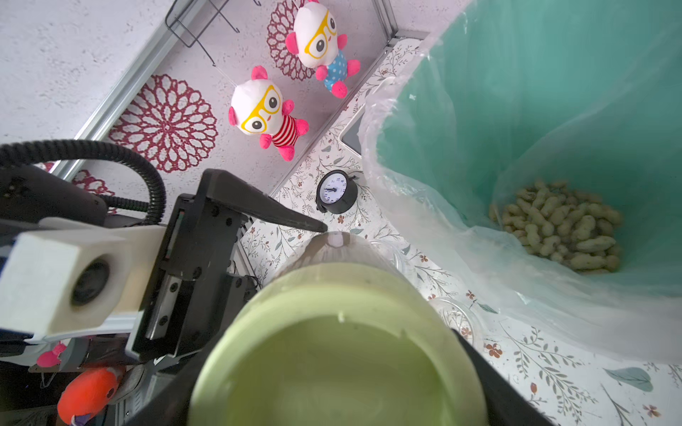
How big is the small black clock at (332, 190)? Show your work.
True span ≈ 9.4 cm
Edges: (317, 189), (357, 194)
Span in pixels = √((357 − 317)² + (194 − 189)²) = 40 px
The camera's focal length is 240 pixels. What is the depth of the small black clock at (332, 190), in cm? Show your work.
Depth = focal length × true span ÷ span in pixels = 240 × 9.4 ÷ 40 = 56.4 cm
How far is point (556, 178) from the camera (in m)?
0.30
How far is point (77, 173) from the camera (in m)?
0.49
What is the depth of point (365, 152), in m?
0.20
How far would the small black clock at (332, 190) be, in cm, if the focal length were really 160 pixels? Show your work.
Depth = focal length × true span ÷ span in pixels = 160 × 9.4 ÷ 40 = 37.6 cm
